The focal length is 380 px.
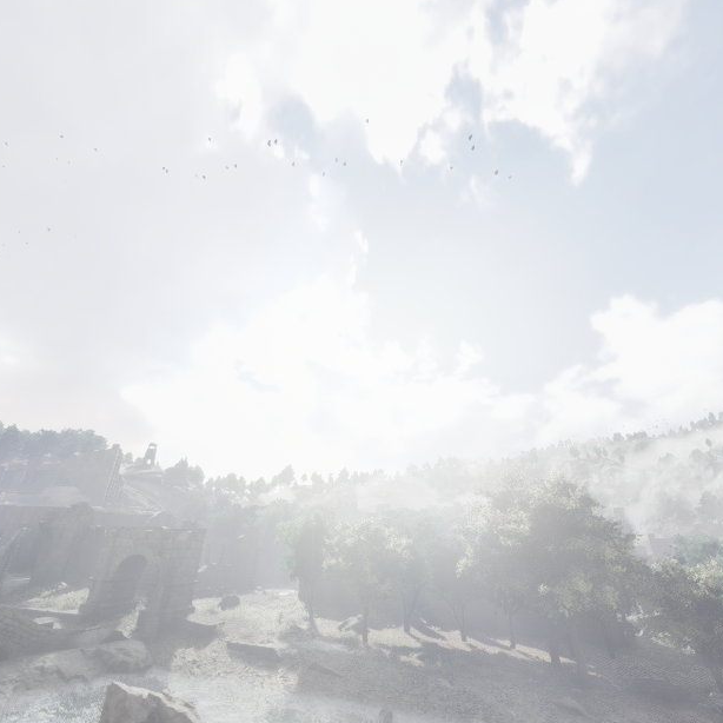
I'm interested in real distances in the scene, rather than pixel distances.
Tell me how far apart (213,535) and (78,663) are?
5272 centimetres

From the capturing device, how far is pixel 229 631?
2622 cm

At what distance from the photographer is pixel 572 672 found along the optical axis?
2426 centimetres

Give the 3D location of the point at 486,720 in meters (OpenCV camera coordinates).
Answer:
(6.25, 18.06, 18.53)

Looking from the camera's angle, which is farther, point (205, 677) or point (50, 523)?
point (50, 523)

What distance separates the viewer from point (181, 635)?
2514 centimetres

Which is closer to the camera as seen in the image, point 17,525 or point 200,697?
point 200,697

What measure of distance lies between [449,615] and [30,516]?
4941cm

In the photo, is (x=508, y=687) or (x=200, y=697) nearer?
(x=200, y=697)

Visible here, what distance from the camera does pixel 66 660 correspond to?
761 inches

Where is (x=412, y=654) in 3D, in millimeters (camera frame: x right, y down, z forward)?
(3424, 19861, 24967)

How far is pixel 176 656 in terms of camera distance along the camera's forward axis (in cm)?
2258

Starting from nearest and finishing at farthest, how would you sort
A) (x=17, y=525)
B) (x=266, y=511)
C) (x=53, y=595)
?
1. (x=53, y=595)
2. (x=17, y=525)
3. (x=266, y=511)

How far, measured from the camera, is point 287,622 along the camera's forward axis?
2974 cm

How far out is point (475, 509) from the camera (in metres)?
32.2

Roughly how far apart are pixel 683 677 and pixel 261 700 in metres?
28.4

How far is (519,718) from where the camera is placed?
61.8 ft

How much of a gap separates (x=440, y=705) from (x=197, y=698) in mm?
12722

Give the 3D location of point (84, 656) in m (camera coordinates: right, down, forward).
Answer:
(-15.17, 16.30, 20.20)

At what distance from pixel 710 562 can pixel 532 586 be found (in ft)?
37.1

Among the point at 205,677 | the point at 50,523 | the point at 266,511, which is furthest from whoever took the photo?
the point at 266,511

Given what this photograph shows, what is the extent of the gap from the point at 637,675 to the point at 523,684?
992 centimetres

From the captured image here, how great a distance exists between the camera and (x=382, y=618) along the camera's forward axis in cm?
3403
